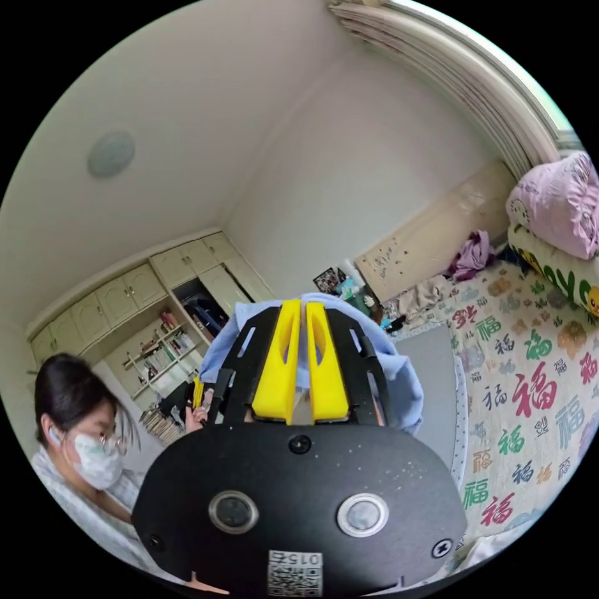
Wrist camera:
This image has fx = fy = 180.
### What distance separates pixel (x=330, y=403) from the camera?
~0.2 feet

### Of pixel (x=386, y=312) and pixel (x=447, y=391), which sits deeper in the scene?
Pixel (x=386, y=312)

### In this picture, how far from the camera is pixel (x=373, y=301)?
~7.5 feet

